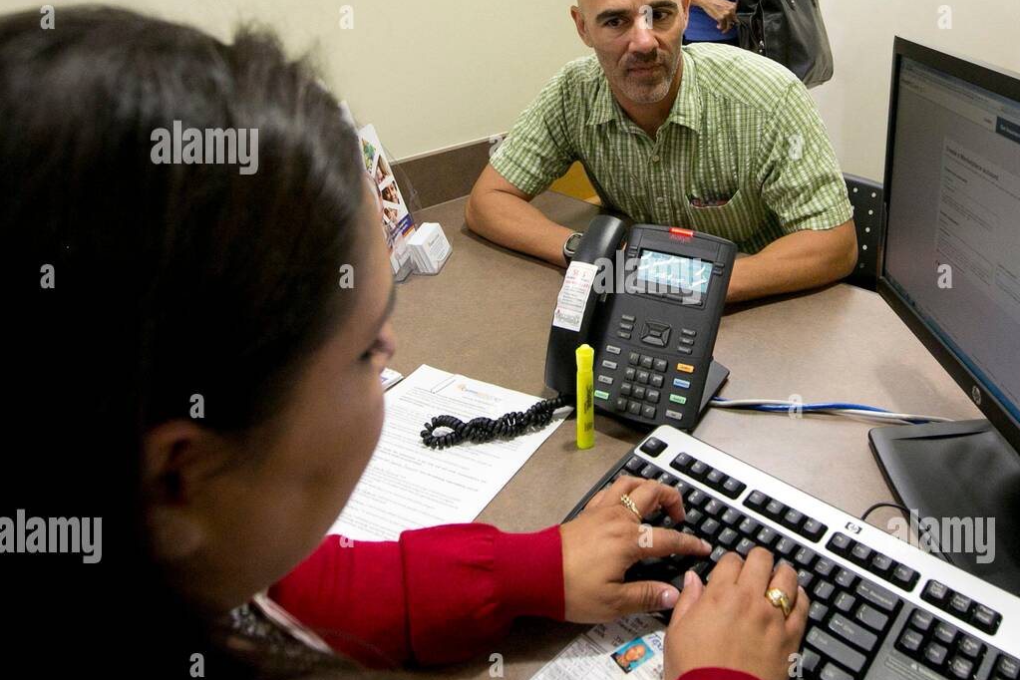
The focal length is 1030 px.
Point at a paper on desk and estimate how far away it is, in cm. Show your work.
Position in the image: (435, 474)
Opposite edges: (331, 533), (522, 393)
Size in pixels = sqrt((522 - 331)^2 + (533 - 393)^2) = 237 px
Physical size: about 17.6 cm
Distance from the camera = focal length * physical size / size in pixels = 1030 * 17.6 / 237 = 76.5 cm
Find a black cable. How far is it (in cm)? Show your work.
Position in the image: (490, 426)
Opposite edges: (422, 439), (569, 404)
Size in pixels = sqrt((569 - 422)^2 + (439 - 404)^2) = 151 px
Physical size: about 11.7 cm
Distance from the camera = focal length * physical size / size in pixels = 1030 * 11.7 / 151 = 79.8 cm
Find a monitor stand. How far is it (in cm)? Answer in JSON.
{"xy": [987, 497], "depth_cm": 71.4}
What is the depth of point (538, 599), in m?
0.617
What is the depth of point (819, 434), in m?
0.803
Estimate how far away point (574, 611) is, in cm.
61.7
